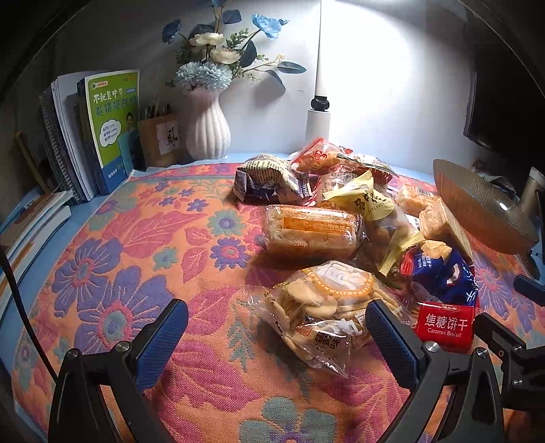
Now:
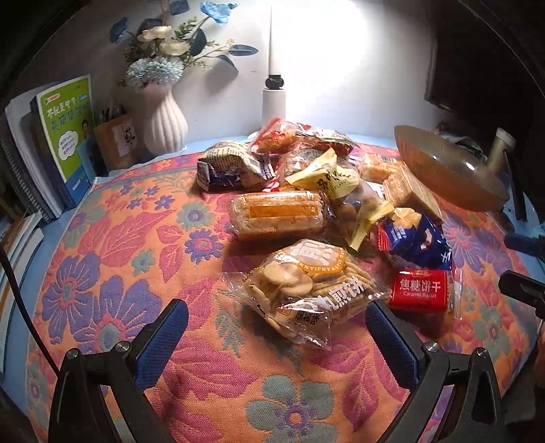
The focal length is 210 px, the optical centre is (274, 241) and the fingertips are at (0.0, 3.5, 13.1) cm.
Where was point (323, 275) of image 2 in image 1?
[349, 299]
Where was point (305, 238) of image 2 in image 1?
[334, 259]
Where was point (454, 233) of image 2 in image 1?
[483, 274]
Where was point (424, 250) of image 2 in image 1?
[450, 285]
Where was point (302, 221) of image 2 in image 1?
[335, 239]
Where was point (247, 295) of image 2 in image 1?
[267, 310]
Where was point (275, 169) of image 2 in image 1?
[313, 189]
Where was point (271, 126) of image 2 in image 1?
[313, 145]
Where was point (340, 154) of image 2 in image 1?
[379, 182]
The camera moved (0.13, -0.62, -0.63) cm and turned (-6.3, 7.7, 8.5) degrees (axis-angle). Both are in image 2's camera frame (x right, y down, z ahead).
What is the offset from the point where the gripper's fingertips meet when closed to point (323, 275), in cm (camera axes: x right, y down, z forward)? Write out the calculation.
Same point in image 1: (349, 299)
Lens distortion: too large to triangulate
Depth by eye: about 13.5 cm
Right of the camera: about 3.3 cm
Down from the camera: about 2.3 cm
From the fingertips = (right, down, depth) - fingertips = (3.3, 2.3, 13.5) - (0.0, 3.5, 13.1) = (3.3, -1.2, 0.4) cm
Is that point where the fingertips would close? maybe
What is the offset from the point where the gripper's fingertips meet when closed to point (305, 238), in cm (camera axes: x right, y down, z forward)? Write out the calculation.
Same point in image 1: (334, 259)
Lens distortion: small
With the camera's turn undone = (334, 259) rotated by (6.3, -7.7, -8.5) degrees = (305, 229)
Disparity in y = 229 - 238 = -9 px, too small to triangulate
Depth by eye: about 17.8 cm
Right of the camera = (x - centre x) * depth / focal length = (305 - 274) * 17.8 / 210 = 2.6 cm
Down from the camera = (y - centre y) * depth / focal length = (238 - 241) * 17.8 / 210 = -0.3 cm
From the fingertips = (right, down, depth) - fingertips = (2.6, -0.3, 17.8) - (0.0, 3.5, 13.1) = (2.6, -3.8, 4.7) cm
Is that point where the fingertips would close? no
